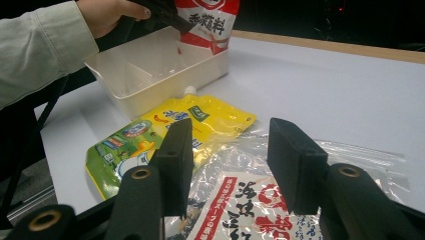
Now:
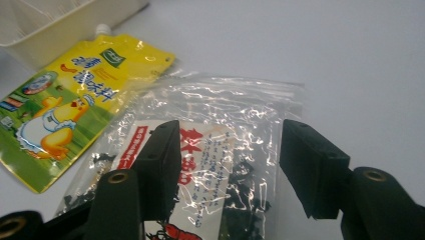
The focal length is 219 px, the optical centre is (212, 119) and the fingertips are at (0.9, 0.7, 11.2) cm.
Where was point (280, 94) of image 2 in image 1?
[376, 162]
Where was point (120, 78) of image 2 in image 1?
[205, 131]
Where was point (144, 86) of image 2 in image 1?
[228, 140]
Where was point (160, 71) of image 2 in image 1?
[243, 129]
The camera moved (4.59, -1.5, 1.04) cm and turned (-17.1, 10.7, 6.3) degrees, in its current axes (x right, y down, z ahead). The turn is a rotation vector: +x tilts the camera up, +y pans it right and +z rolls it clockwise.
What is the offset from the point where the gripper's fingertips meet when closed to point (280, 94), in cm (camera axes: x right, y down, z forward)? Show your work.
In image 1: (376, 162)
Lens distortion: small
Without the rotation = (376, 162) rotated by (17.1, -10.7, -6.3) degrees = (319, 81)
Disparity in x = 319 − 280 = 39 px
Pixels from centre = 319 − 212 = 107 px
Depth = (focal length × move right − pixels from centre × move ahead) ÷ disparity = (219 × 4.59 − 107 × 1.04) ÷ 39 = (1005.21 − 111.28) ÷ 39 = 893.93 ÷ 39 = 22.9 cm
Right of the camera = (x − centre x) × depth ÷ focal length = (280 − 212) × 22.9 ÷ 219 = 7.1 cm
Down from the camera = (y − centre y) × depth ÷ focal length = (94 − 119) × 22.9 ÷ 219 = -2.6 cm
From the fingertips = (right, down, depth) − fingertips = (7.1, -2.6, 22.9) − (0.9, 0.7, 11.2) = (6.2, -3.3, 11.7) cm
Between the fingers? no
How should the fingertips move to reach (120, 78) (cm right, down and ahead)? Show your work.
In image 1: (205, 131)
Lens distortion: small
Without the rotation = (205, 131) rotated by (17.1, -10.7, -6.3) degrees = (160, 67)
Disparity in x = 160 − 120 = 40 px
Pixels from centre = 160 − 212 = -52 px
Depth = (focal length × move right − pixels from centre × move ahead) ÷ disparity = (219 × 4.59 − (-52) × 1.04) ÷ 40 = (1005.21 − (-54.08)) ÷ 40 = 1059.29 ÷ 40 = 26.5 cm
Right of the camera = (x − centre x) × depth ÷ focal length = (120 − 212) × 26.5 ÷ 219 = -11.1 cm
Down from the camera = (y − centre y) × depth ÷ focal length = (78 − 119) × 26.5 ÷ 219 = -5.0 cm
From the fingertips = (right, down, depth) − fingertips = (-11.1, -5.0, 26.5) − (0.9, 0.7, 11.2) = (-12.0, -5.7, 15.3) cm
Between the fingers? no
